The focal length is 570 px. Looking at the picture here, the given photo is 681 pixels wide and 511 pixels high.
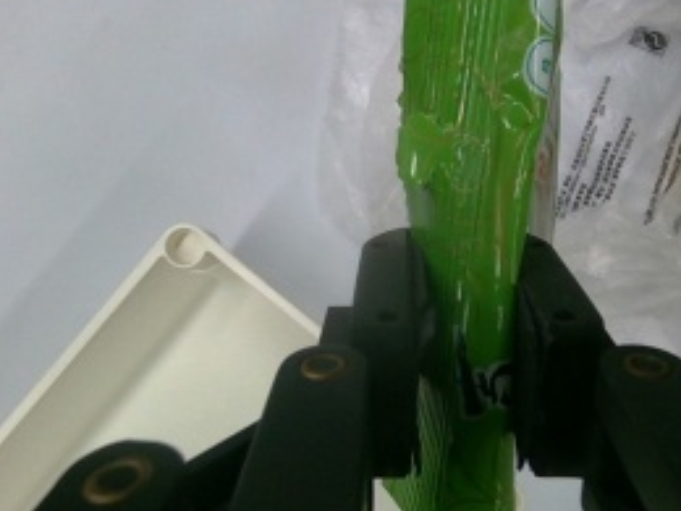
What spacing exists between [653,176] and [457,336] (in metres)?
0.283

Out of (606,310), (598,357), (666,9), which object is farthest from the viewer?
(666,9)

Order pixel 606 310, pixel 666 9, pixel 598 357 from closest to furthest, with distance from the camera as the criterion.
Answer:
pixel 598 357 < pixel 606 310 < pixel 666 9

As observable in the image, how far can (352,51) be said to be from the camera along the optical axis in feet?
1.057

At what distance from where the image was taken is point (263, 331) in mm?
319

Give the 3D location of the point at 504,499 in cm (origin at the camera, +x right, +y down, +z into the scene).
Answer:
(2.9, 4.3, 9.8)

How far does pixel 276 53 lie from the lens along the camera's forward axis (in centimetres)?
32.7

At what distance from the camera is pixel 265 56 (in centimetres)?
32.7

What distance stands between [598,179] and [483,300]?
0.866 feet

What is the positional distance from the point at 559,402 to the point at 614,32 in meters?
0.308

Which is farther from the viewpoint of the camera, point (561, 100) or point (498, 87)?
point (561, 100)

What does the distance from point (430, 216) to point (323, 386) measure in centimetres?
3.7

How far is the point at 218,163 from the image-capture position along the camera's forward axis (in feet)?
1.075

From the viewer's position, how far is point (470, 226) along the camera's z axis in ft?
0.290

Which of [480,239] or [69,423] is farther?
[69,423]

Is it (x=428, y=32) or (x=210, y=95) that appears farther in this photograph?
(x=210, y=95)

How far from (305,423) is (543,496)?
0.302m

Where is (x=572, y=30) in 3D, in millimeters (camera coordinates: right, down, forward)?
(134, -131, 314)

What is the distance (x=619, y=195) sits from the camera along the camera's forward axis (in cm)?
31.4

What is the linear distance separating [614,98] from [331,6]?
173 millimetres

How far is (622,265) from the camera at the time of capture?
10.11 inches

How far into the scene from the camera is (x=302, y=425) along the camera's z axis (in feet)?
0.206

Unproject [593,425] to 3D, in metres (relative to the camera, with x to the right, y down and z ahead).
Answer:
(0.034, 0.023, 0.074)
